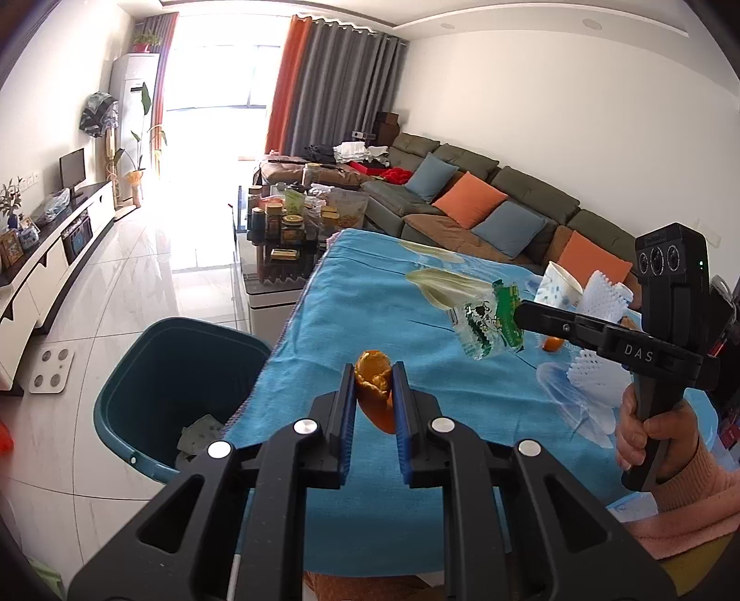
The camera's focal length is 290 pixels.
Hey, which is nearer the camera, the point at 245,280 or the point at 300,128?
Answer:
the point at 245,280
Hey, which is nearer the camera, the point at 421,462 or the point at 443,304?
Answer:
the point at 421,462
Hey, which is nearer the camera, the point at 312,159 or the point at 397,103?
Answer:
the point at 312,159
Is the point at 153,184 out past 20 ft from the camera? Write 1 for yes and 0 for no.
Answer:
0
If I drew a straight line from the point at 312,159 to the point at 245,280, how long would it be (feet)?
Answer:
7.2 ft
